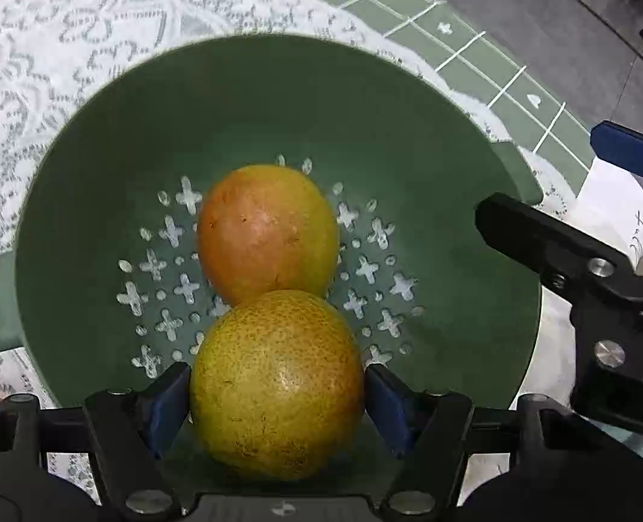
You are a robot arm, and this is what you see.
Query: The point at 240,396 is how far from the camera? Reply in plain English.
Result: The depth is 4.8 inches.
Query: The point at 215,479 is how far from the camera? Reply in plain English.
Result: The depth is 5.2 inches.
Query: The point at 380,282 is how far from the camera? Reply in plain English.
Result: The depth is 9.3 inches.
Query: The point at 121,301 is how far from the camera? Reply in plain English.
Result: The depth is 7.7 inches.
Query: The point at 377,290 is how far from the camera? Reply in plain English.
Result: The depth is 9.3 inches.
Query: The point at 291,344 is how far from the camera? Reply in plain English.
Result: The depth is 5.0 inches.
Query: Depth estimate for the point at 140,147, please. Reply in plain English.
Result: It's roughly 7.3 inches from the lens.
